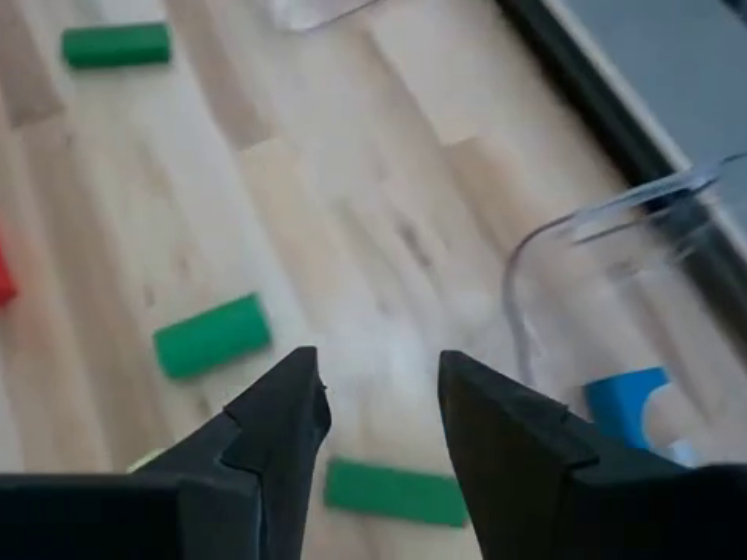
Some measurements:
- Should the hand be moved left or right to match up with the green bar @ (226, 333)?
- left
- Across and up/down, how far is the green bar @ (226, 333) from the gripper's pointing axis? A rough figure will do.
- left 7 cm, down 7 cm
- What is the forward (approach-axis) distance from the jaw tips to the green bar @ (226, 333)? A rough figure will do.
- roughly 15 cm
